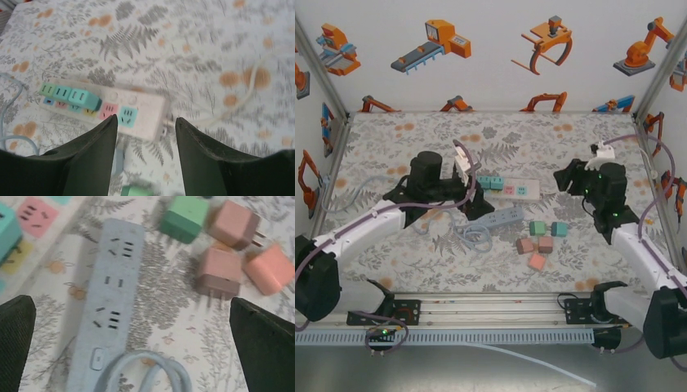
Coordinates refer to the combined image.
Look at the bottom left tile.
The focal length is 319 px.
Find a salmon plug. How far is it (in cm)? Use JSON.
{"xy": [270, 268], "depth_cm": 33.5}
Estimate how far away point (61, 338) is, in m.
0.30
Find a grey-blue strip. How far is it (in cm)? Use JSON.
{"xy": [107, 299], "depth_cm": 29.1}
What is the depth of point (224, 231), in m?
0.34
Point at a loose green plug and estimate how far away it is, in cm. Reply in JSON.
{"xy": [184, 216], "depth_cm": 33.5}
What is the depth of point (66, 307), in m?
0.31
